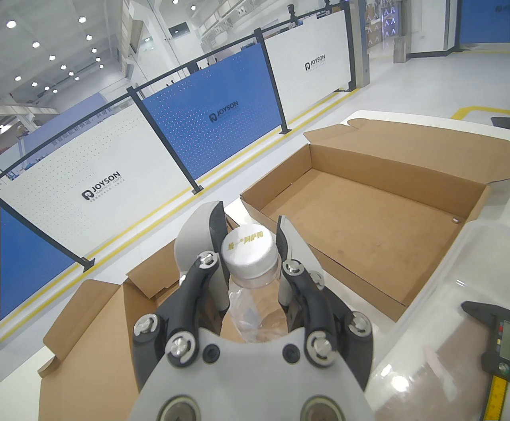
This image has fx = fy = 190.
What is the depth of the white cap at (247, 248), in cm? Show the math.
Real size ≈ 4.0 cm
Edges: (239, 226), (262, 286)
Size in the image = sqrt((262 - 239)^2 + (286 - 226)^2) = 64 px
Depth = focal length * real size / size in the image = 190 * 4.0 / 64 = 11.9 cm
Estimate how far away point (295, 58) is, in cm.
228.0
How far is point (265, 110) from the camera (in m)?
2.412
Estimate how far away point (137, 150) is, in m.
1.885
